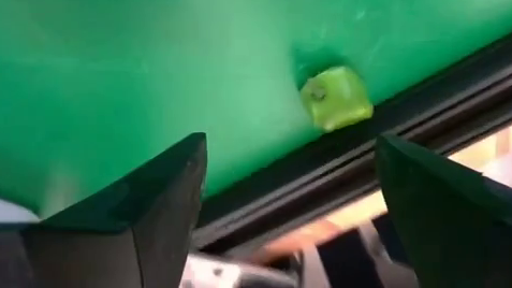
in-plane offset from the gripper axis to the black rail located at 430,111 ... 0.082 m to the right, then 0.024 m down
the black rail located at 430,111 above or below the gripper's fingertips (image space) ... above
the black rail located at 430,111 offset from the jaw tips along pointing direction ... 0.088 m
